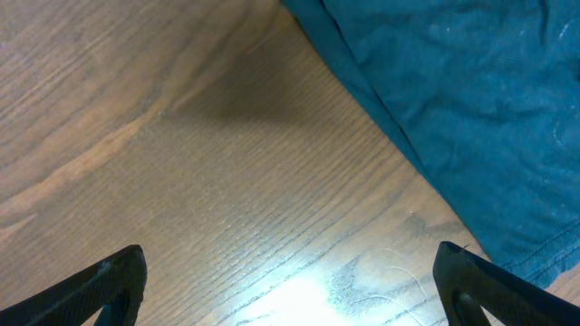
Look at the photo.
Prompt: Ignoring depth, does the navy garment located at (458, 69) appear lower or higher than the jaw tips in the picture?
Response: Higher.

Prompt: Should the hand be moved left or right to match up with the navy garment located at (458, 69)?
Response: Right.

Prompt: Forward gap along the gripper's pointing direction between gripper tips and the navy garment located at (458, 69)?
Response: Roughly 16.8 centimeters.

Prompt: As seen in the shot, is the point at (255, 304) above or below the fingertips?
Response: Below.

